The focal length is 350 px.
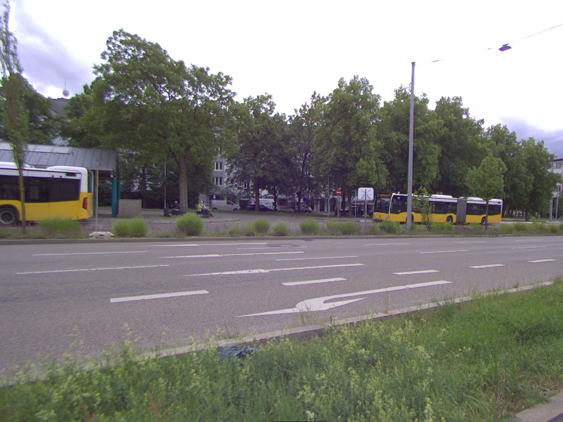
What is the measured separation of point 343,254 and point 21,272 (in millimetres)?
7897

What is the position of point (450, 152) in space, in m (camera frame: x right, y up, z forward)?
(20.62, 6.87, 41.38)

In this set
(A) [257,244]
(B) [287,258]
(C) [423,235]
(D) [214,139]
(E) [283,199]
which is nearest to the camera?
(B) [287,258]

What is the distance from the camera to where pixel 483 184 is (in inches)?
986

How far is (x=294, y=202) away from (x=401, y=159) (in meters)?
23.1

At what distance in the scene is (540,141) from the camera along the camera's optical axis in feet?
194

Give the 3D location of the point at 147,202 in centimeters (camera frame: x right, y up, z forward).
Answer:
(-1711, 99, 4522)

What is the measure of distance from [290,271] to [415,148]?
34.0 metres

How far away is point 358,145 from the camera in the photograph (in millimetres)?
36617

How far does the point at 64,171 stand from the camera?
18.6m

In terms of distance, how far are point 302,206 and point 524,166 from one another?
1565 inches

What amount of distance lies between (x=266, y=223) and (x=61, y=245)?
30.2 ft

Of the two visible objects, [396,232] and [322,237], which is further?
[396,232]

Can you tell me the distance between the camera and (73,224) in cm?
1417

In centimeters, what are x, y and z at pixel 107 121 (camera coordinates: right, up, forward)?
(-1208, 598, 2484)

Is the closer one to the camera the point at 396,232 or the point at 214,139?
the point at 396,232

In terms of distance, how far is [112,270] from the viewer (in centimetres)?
721

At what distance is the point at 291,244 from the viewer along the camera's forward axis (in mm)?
13362

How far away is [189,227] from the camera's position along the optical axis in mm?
15922

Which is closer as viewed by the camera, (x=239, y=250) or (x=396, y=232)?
(x=239, y=250)

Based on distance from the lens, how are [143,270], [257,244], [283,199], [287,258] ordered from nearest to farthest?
[143,270] → [287,258] → [257,244] → [283,199]

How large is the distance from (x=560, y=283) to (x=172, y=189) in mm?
43091

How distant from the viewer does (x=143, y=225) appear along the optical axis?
1482 centimetres
